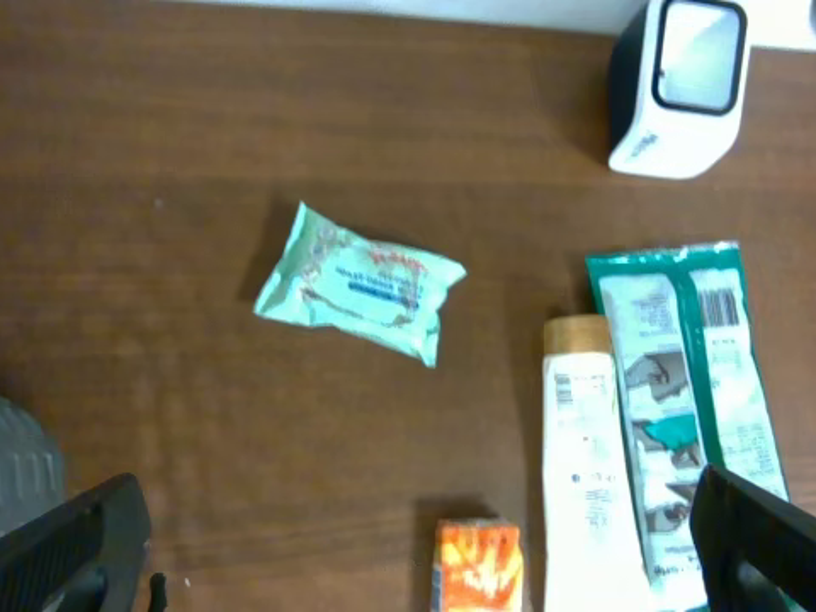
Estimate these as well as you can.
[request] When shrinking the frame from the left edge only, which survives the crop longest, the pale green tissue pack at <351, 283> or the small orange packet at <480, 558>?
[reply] the small orange packet
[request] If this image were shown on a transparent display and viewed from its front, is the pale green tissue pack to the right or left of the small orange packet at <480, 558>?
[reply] left
